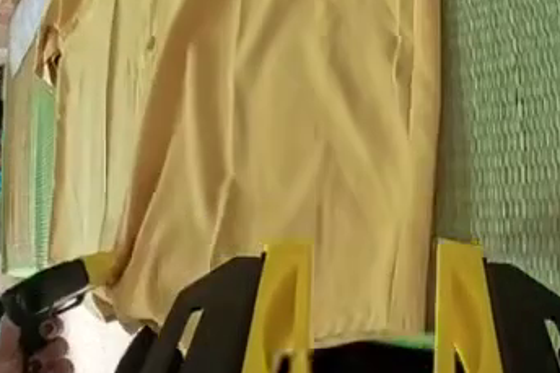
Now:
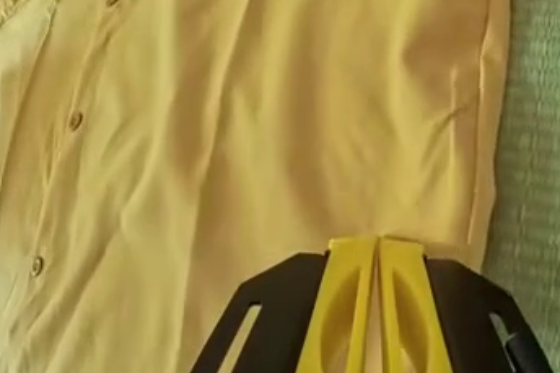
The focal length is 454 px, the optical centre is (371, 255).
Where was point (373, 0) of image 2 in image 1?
out of view
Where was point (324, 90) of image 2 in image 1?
out of view
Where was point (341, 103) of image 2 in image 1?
out of view
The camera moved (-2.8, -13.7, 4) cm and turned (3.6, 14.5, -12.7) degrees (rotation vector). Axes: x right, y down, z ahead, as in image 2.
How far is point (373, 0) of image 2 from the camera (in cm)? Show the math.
Match in image 1: out of view, so can't triangulate
Estimated depth: about 23.4 cm
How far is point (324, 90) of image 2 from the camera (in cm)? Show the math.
Match in image 1: out of view, so can't triangulate
Estimated depth: about 24.0 cm
